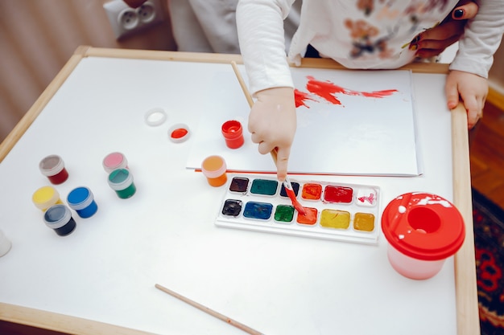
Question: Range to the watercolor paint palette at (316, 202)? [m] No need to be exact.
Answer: 0.72 m

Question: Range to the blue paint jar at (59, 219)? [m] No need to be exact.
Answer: 0.71 m

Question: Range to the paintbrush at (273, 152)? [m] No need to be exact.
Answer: 0.72 m

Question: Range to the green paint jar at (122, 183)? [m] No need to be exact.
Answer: 0.74 m

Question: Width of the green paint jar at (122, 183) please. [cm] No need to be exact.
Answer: 3 cm

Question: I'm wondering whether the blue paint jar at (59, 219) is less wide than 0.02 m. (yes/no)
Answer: No

